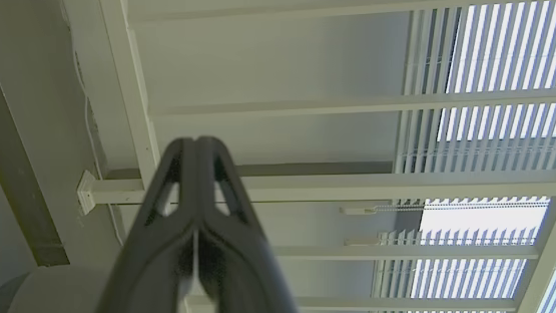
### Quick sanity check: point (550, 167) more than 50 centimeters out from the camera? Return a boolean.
True

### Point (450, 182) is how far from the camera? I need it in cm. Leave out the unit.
108.1

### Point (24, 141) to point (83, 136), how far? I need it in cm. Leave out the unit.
27.7

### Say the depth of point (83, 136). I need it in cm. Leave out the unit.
105.4

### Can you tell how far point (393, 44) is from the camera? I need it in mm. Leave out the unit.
1095

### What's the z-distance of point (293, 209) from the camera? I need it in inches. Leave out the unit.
51.9

